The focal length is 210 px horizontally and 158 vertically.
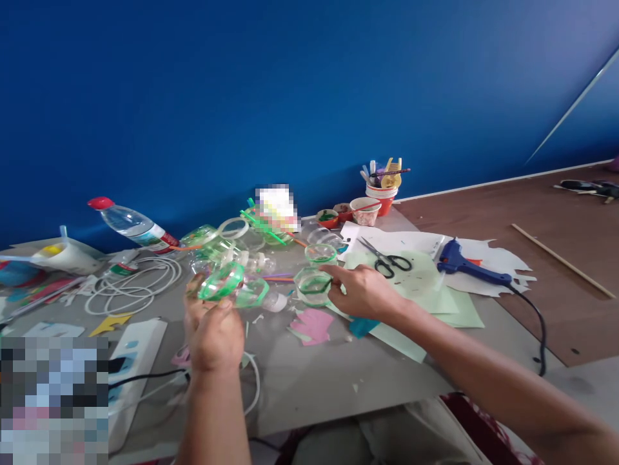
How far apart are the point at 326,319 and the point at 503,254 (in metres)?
0.383

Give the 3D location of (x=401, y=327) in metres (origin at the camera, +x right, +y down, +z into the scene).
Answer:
(0.111, 0.150, 0.242)

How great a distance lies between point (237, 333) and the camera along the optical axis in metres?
0.263

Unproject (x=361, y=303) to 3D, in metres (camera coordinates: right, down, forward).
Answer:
(0.064, 0.116, 0.253)

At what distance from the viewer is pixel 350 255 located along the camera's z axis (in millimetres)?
446

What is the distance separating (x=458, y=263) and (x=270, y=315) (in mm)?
367

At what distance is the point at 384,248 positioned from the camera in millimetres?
447

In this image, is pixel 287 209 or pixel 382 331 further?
pixel 287 209

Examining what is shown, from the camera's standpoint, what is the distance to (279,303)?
290 mm

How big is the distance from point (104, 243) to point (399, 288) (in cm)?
75.0

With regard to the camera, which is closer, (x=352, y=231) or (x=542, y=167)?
(x=352, y=231)

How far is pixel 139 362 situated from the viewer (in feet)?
1.057

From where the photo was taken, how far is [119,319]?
1.370ft

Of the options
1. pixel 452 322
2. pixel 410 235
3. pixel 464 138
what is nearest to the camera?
pixel 452 322

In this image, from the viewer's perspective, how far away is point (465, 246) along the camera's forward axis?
42.0cm

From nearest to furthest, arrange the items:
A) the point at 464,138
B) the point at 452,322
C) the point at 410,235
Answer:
the point at 452,322
the point at 410,235
the point at 464,138

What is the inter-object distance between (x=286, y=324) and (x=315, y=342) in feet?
0.204

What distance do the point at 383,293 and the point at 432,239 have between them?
273mm

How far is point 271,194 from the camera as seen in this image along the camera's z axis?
47.5 cm

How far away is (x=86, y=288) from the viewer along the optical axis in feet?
1.655

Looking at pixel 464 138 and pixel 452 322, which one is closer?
pixel 452 322

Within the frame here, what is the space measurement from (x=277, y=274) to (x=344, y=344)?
0.671 feet

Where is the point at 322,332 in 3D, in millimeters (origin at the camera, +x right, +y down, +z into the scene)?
(21, 215, 332)
